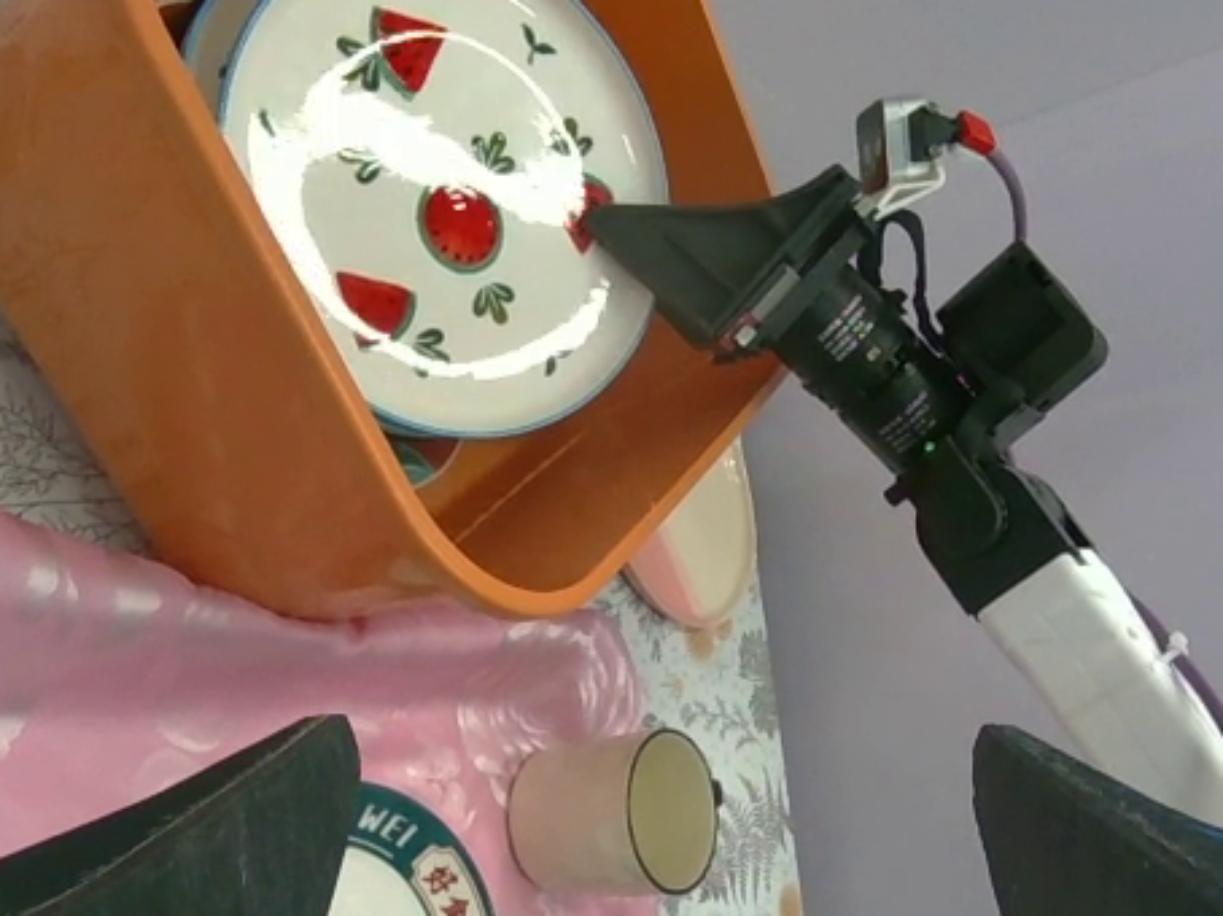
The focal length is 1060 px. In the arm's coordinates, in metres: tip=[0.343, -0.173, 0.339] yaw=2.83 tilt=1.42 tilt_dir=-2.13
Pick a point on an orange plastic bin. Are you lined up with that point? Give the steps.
Orange plastic bin: at (79, 171)
Where the gripper would land, going straight down: left of the image
Error right in the image ~ -0.018 m, after correcting for the viewing angle (in raw pixels, the point is right of the landing spot)
Error up in the image ~ 0.198 m
Image right, in the arm's axes = (cos(yaw), sin(yaw)) = (cos(2.83), sin(2.83)) = (-0.952, 0.307)
Image up, in the arm's axes = (-sin(yaw), cos(yaw)) = (-0.307, -0.952)
Move = error right * image right + error up * image up = -0.018 * (-0.952, 0.307) + 0.198 * (-0.307, -0.952) = (-0.044, -0.194) m
Target = tip + move = (0.343, -0.173) + (-0.044, -0.194) = (0.299, -0.367) m
Distance to move = sqrt((-0.044)**2 + (-0.194)**2) = 0.199 m
Lined up (within 0.02 m)? 0.199 >= 0.02, so no
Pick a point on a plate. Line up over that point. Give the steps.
Plate: at (426, 117)
Where the gripper would land, going straight down: left of the image
Error right in the image ~ 0.101 m
Error up in the image ~ 0.328 m
Image right, in the arm's axes = (cos(yaw), sin(yaw)) = (cos(2.83), sin(2.83)) = (-0.952, 0.307)
Image up, in the arm's axes = (-sin(yaw), cos(yaw)) = (-0.307, -0.952)
Move = error right * image right + error up * image up = 0.101 * (-0.952, 0.307) + 0.328 * (-0.307, -0.952) = (-0.197, -0.281) m
Target = tip + move = (0.343, -0.173) + (-0.197, -0.281) = (0.146, -0.454) m
Distance to move = sqrt((-0.197)**2 + (-0.281)**2) = 0.343 m
Already lined up (within 0.02 m)? 0.343 >= 0.02, so no
